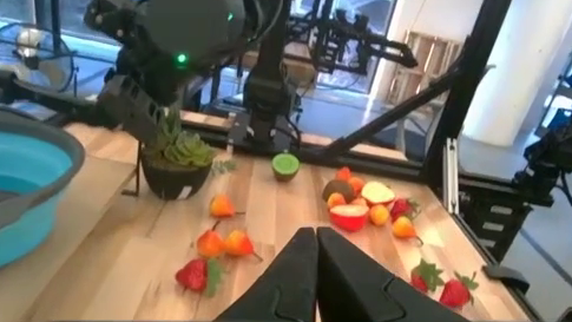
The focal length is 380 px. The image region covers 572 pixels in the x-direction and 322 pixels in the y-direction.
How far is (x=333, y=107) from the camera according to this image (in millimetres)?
4106

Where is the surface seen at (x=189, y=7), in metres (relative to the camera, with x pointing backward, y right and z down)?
(-0.288, -0.072, -0.114)

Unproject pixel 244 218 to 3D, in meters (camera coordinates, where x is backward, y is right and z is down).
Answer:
(-0.543, -0.059, 0.083)

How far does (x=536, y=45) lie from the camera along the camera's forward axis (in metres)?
3.65

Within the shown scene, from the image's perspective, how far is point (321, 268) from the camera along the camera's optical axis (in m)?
0.08

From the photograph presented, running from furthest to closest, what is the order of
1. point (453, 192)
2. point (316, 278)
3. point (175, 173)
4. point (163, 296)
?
point (453, 192) → point (175, 173) → point (163, 296) → point (316, 278)

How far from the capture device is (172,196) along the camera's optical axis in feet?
1.78

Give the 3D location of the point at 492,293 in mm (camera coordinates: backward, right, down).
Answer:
(-493, 272, 174)

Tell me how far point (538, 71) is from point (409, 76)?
4.099ft

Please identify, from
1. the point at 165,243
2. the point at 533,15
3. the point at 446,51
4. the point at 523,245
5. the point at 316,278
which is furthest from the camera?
the point at 446,51

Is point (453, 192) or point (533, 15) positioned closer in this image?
point (453, 192)

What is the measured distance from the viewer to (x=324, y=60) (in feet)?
6.89

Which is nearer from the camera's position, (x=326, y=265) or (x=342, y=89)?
(x=326, y=265)

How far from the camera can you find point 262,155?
2.486 ft

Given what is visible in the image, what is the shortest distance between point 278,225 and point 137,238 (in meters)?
0.19

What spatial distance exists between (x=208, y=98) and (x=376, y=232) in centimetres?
254.6

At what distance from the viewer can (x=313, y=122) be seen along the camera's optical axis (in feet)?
11.66

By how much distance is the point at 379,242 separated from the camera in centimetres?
55.5

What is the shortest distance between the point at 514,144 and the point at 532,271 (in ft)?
7.60

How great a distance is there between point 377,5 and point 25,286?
4.39m

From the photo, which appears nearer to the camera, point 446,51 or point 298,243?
point 298,243

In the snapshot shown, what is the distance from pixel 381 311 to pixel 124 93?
12.17 inches

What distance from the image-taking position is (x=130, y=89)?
0.33m
